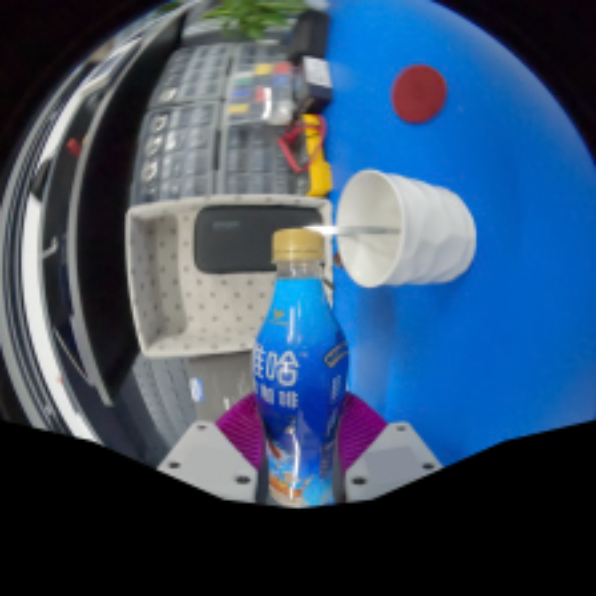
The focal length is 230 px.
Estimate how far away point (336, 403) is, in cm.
10.0
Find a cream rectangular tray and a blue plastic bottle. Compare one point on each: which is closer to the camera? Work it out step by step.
Cream rectangular tray: pixel (208, 307), depth ≈ 42.3 cm
Blue plastic bottle: pixel (299, 373), depth ≈ 9.3 cm
Compare the depths: 9.3 < 42.3
Closer to the camera: blue plastic bottle
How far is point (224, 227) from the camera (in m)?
0.333
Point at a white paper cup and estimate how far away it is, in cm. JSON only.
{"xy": [405, 227], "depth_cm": 11.5}
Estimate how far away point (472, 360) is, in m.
0.154
